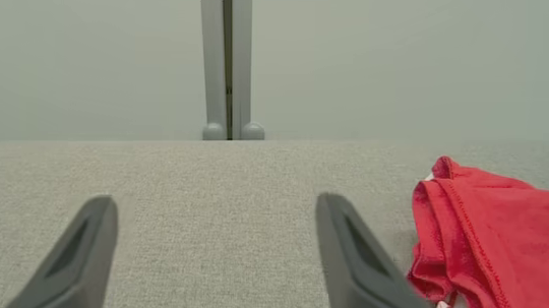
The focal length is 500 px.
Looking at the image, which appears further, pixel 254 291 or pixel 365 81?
pixel 365 81

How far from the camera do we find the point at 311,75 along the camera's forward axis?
0.874 metres

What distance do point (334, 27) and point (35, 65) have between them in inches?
20.53

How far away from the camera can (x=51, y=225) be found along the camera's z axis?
1.171ft

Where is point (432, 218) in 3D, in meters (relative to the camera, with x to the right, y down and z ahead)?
(0.095, 0.040, 0.324)

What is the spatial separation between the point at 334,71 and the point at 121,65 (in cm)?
36.6

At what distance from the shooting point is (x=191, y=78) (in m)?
0.875

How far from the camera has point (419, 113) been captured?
90.6cm

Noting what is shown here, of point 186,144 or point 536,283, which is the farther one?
point 186,144

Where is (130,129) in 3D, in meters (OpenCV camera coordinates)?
(-0.266, -0.045, 0.907)

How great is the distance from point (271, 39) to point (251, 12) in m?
0.055

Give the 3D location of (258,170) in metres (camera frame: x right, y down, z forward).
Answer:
(-0.015, 0.015, 0.457)

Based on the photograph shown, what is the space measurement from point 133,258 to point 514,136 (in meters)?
0.788

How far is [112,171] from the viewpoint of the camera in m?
0.444

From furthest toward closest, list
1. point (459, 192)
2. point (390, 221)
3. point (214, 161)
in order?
point (214, 161) → point (390, 221) → point (459, 192)

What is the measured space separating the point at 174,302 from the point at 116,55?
2.137ft

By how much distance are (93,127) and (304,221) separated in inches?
25.28

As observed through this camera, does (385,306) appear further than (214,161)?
No

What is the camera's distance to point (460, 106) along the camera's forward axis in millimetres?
902

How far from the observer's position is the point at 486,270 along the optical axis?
0.283m

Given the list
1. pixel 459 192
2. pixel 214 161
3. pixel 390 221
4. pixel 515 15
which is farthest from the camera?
pixel 515 15

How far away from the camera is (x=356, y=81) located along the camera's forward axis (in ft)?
2.888

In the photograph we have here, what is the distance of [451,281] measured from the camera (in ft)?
0.967
